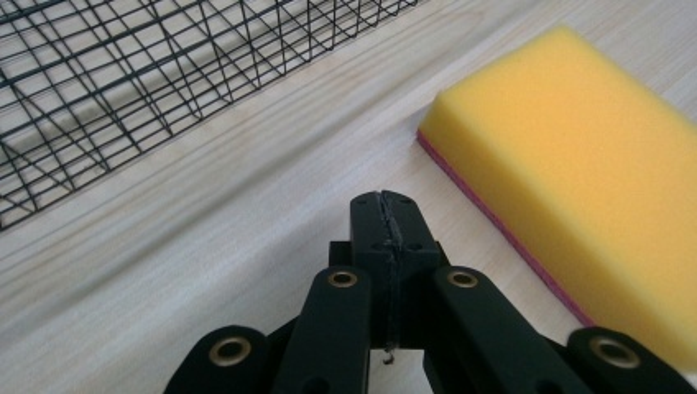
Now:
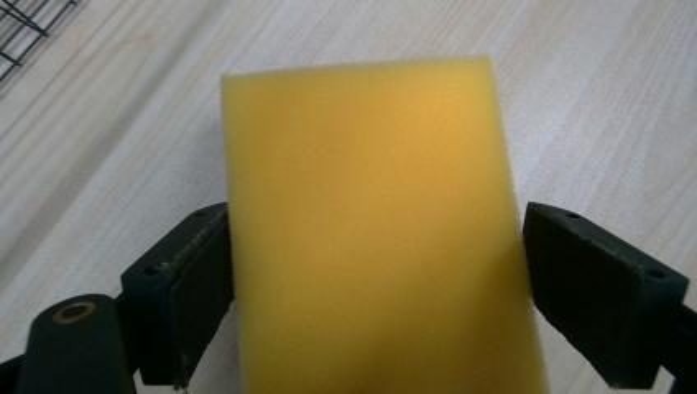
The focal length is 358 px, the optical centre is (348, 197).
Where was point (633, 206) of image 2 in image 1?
out of view
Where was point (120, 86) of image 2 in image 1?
[462, 31]
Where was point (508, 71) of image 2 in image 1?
out of view
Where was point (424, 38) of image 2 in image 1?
[659, 55]
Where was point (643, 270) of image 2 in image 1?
on the gripper
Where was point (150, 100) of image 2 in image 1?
[479, 43]
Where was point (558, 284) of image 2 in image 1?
out of view
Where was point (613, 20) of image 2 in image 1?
out of view
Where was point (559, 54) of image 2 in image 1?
out of view
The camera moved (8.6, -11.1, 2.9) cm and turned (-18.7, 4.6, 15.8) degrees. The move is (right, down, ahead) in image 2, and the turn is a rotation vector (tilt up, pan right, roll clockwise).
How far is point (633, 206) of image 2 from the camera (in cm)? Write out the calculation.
Same point in image 1: out of view, so can't triangulate
Depth ≈ 12.4 cm
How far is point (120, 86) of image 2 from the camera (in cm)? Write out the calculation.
Same point in image 1: (462, 31)
Lens distortion: small
Without the rotation = (462, 31) rotated by (18.7, -4.6, -15.8) degrees = (377, -167)
Disparity in x = 377 - 120 = 257 px
Pixels from centre = 377 - 348 = 29 px
Depth = (focal length × move right - pixels from centre × move ahead) / disparity = (358 × 8.6 - 29 × 2.9) / 257 = (3078.8 - 84.1) / 257 = 2994.7 / 257 = 11.7 cm
